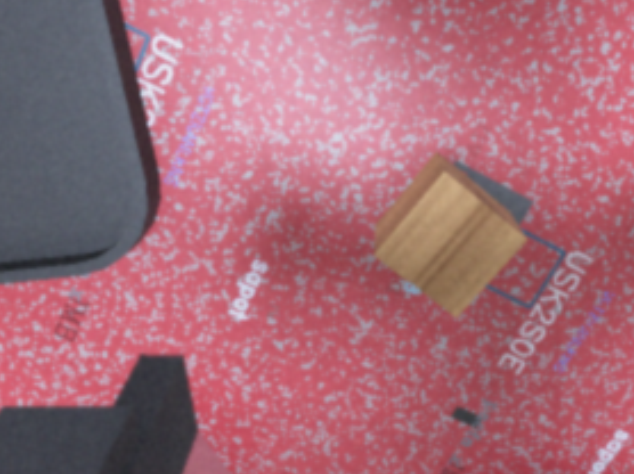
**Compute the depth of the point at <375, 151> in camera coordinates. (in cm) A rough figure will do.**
Looks like 24 centimeters.

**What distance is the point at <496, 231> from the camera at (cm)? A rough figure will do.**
Looks like 21 centimeters.

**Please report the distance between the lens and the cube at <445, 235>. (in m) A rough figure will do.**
Somewhere near 0.21 meters.

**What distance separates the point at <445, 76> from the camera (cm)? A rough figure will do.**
It's 23 centimeters away.

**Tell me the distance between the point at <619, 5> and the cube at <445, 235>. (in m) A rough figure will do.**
approx 0.10 meters

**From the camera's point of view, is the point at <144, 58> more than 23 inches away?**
no

